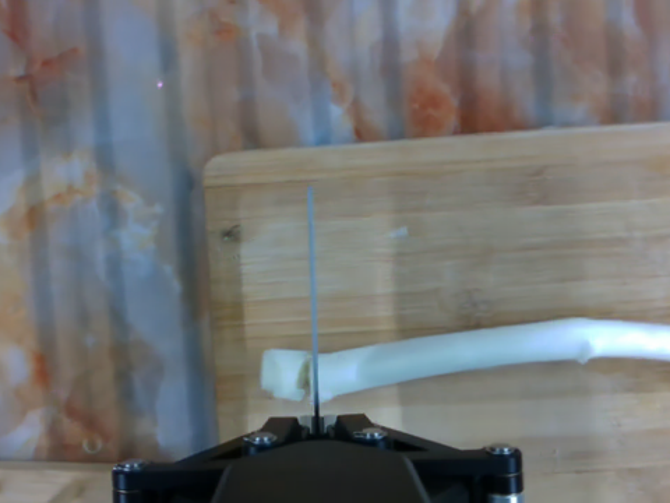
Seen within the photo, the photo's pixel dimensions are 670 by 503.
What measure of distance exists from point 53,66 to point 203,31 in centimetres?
8.4

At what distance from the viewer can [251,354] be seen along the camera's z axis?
33.4 cm

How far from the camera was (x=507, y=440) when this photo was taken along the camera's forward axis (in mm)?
336

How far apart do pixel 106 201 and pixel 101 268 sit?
0.037 metres

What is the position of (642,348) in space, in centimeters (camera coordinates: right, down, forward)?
(15.6, 4.9, 32.2)

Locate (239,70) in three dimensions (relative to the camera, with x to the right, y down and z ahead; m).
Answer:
(-0.052, -0.099, 0.346)

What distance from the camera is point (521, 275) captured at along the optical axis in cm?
33.3

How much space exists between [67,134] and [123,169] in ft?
0.118

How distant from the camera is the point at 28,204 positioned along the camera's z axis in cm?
34.8

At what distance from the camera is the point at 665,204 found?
0.332 metres

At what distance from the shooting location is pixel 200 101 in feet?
1.136

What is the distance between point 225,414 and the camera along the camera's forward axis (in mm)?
335

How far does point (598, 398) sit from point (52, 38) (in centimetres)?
35.2

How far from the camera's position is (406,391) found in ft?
1.098

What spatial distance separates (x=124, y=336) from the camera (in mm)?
350

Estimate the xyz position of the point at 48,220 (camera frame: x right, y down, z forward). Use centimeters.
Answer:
(-15.9, -1.7, 34.8)

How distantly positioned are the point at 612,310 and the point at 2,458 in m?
0.345

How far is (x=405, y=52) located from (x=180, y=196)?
146 millimetres
